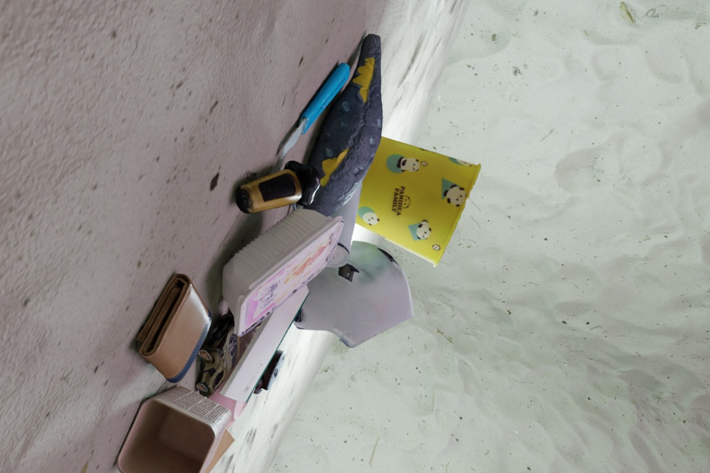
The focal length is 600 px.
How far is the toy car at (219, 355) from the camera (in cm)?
83.0
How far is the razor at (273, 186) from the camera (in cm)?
71.4
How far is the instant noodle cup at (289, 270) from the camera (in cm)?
76.1
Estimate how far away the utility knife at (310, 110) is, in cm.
80.0
